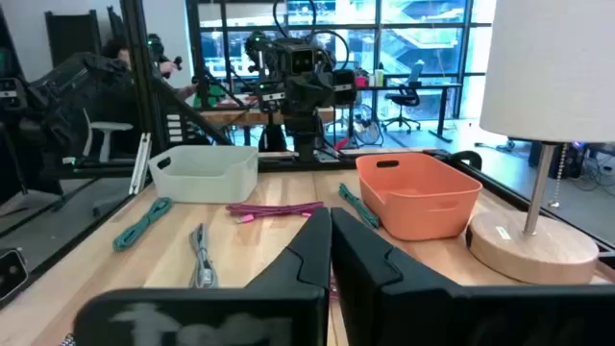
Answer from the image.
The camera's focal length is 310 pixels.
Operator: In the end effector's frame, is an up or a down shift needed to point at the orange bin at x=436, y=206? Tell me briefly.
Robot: The gripper should go down.
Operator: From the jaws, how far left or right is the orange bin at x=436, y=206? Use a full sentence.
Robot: The left/right displacement of the orange bin at x=436, y=206 relative to the tool tip is 0.167 m to the right.
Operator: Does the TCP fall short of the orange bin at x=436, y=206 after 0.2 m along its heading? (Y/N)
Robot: Y
